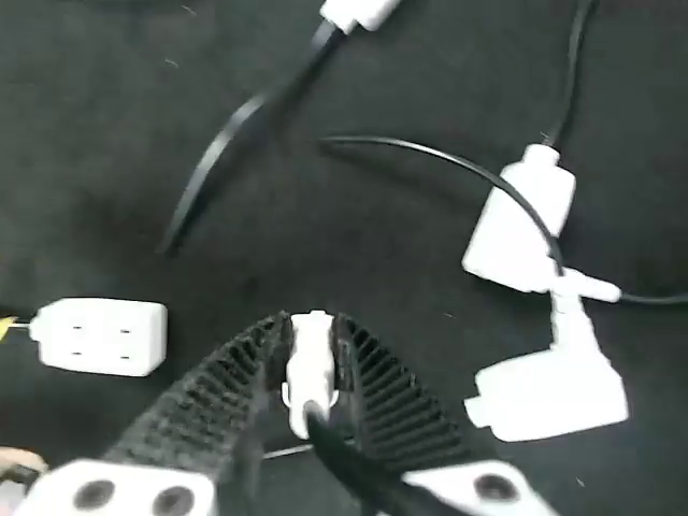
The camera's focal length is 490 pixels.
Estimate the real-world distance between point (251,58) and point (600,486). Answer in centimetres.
The distance separating point (251,58) and point (600,486) is roughly 24.2 centimeters.
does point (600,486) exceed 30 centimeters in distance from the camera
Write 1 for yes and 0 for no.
0
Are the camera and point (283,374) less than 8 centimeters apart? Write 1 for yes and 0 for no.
0
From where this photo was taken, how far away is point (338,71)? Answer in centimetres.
The range from the camera to point (338,71) is 21.2 centimeters.
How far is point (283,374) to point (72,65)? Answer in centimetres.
Point (283,374) and point (72,65) sit about 19.1 centimeters from each other.
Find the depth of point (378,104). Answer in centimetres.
Measured from the camera, point (378,104) is 21.1 centimeters away.
